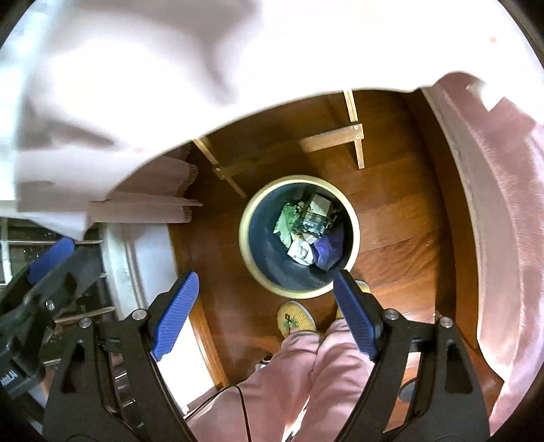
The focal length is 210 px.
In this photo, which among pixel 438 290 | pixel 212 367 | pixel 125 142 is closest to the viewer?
pixel 125 142

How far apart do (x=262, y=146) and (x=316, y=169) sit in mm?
211

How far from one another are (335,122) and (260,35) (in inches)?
24.58

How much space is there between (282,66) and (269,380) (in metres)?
0.492

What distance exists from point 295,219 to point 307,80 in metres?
0.438

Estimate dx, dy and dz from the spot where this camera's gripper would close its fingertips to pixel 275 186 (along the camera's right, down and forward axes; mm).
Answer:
(17, -90, 275)

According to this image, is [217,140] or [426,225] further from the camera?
[217,140]

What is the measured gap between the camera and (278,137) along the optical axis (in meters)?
0.675

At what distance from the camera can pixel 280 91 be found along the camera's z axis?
0.335ft

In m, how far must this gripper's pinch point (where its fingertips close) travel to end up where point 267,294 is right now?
0.580

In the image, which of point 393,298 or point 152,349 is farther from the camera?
point 393,298

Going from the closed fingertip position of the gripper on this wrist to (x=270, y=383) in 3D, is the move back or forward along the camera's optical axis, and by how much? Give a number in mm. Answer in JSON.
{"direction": "forward", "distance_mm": 198}

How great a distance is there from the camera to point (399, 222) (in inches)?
20.04

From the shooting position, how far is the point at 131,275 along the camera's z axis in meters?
0.547

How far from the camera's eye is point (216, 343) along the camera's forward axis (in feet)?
2.444

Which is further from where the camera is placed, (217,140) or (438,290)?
(217,140)

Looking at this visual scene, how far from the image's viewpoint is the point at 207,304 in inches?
29.93

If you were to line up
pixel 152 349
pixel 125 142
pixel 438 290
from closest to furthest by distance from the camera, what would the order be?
pixel 152 349
pixel 125 142
pixel 438 290

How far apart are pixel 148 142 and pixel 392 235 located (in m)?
0.602

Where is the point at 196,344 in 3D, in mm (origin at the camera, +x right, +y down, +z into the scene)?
(-282, 525, 692)

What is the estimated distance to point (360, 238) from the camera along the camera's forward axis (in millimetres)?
553

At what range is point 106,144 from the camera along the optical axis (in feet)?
0.358

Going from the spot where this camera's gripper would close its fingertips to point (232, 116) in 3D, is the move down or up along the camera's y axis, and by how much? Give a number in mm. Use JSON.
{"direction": "up", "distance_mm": 99}

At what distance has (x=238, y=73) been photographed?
0.273 feet

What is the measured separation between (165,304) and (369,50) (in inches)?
6.15

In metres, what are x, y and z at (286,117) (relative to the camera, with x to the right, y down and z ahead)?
(0.071, -0.336, 0.666)

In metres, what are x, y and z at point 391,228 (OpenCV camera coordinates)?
(0.356, 0.041, 0.519)
